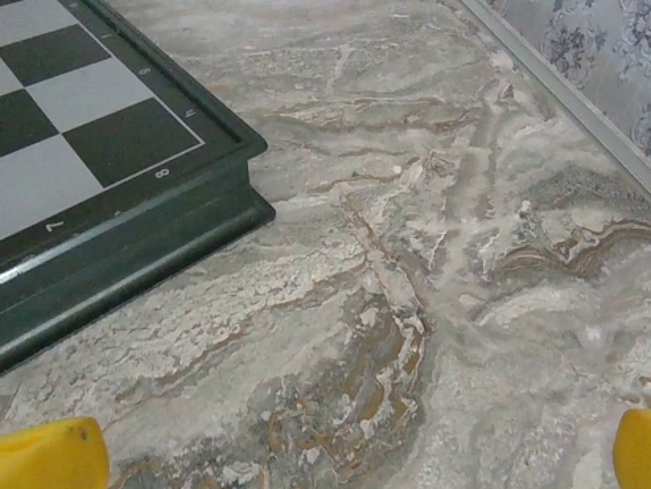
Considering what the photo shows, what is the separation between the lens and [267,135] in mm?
269

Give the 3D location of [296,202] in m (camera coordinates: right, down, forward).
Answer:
(-0.013, -0.019, 0.238)

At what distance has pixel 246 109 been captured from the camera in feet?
0.93

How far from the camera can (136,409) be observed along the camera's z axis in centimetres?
17.7

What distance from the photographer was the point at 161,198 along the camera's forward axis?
18.3cm

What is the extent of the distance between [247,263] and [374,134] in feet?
0.34

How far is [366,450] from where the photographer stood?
167 mm

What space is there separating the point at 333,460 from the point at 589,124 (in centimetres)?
29.2

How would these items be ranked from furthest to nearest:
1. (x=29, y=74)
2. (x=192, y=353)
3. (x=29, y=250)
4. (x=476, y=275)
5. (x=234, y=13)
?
(x=234, y=13)
(x=29, y=74)
(x=476, y=275)
(x=192, y=353)
(x=29, y=250)

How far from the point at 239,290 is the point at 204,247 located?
0.02 m

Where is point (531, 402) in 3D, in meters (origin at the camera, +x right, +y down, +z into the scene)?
(0.072, 0.055, 0.176)

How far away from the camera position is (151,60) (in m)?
0.24

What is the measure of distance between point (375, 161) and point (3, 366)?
17.6 centimetres

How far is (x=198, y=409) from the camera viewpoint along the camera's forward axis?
0.18m

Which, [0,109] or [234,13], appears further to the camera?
[234,13]

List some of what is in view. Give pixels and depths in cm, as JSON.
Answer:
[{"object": "chessboard", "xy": [50, 99], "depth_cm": 22.1}]

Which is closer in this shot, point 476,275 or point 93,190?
point 93,190

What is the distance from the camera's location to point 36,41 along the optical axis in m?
0.25
